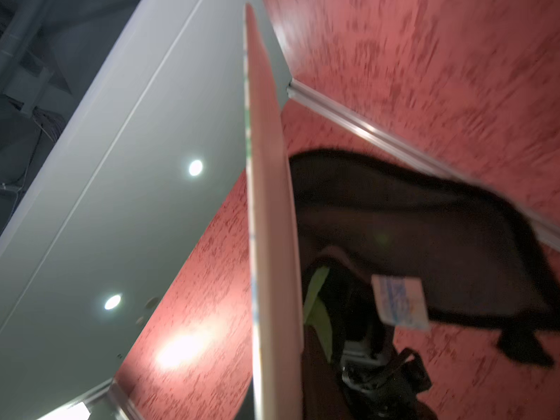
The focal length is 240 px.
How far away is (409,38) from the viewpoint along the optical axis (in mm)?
323

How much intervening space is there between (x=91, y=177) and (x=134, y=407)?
1.307 metres

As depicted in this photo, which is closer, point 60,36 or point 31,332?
point 60,36

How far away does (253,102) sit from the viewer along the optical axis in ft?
0.224

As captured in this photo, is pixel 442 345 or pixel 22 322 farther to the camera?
pixel 22 322

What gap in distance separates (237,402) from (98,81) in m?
1.579

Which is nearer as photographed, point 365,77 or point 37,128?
point 365,77

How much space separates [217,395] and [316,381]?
0.768 m

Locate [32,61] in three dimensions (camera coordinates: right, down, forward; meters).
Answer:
(-1.336, -0.749, 1.322)

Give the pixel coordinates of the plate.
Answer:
[274, 236]

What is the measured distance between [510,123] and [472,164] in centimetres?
16.7

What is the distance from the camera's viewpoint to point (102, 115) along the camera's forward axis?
139.6 centimetres

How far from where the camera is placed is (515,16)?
8.90 inches

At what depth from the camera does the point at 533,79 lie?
26.6 centimetres

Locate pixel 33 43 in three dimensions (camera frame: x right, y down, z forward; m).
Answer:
(-1.372, -0.863, 1.361)

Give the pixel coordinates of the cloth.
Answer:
[316,302]

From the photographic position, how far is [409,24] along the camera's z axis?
0.306 m

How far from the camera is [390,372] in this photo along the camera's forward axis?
0.215m

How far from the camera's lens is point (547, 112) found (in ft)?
0.954
